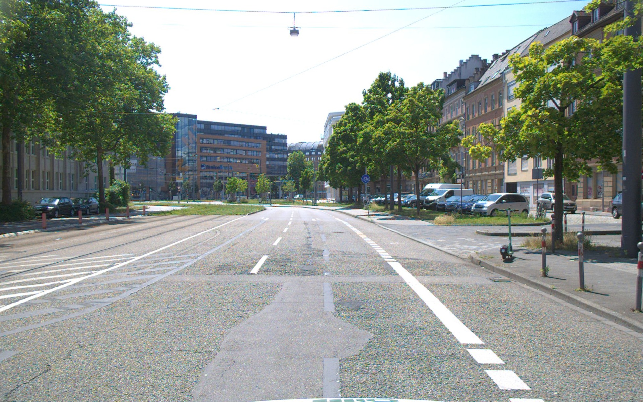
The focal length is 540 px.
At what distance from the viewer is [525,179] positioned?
192 feet

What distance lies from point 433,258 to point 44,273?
8.72 m

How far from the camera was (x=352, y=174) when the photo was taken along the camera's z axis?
214ft

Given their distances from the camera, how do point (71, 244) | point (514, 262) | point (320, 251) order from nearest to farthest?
point (514, 262), point (320, 251), point (71, 244)

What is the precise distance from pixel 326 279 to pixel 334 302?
2.09m

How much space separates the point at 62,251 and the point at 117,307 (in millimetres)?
8609

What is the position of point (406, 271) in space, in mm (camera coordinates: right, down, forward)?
(1643, 1453, 11210)

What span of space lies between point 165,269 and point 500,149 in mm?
9713

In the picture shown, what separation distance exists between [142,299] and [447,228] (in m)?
18.6

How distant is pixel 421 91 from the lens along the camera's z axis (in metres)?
36.6

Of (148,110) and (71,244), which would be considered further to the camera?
(148,110)

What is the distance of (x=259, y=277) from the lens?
1005 cm

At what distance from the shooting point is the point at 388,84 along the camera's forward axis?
4594cm

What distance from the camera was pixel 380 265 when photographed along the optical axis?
12.1 m

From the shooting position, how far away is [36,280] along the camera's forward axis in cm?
953

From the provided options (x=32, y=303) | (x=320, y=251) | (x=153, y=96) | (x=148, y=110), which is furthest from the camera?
(x=148, y=110)

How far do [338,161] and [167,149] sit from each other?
76.9 ft

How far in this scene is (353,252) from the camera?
14.6 m

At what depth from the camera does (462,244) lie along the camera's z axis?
56.5ft

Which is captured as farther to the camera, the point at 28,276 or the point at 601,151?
the point at 601,151

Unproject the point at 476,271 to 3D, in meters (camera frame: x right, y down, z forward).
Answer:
(3.15, 1.49, 11.40)

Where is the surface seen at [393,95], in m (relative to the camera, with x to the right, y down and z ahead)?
(5.58, -8.12, 45.05)

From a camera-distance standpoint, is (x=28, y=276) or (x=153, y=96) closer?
(x=28, y=276)
